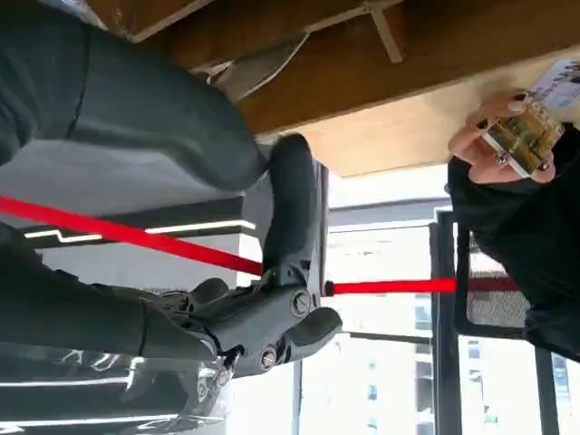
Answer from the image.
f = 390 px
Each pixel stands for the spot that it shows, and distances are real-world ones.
Distance, pixel (555, 95) to pixel (350, 102)? Roughly is fine. 35 cm
which one closer to camera, pixel (522, 83) or pixel (310, 100)? pixel (310, 100)
Given 200 cm, is pixel (226, 242) nearer the camera than that? Yes or no? no
Depth reading at pixel (555, 95)? Roughly is fine. 40 cm
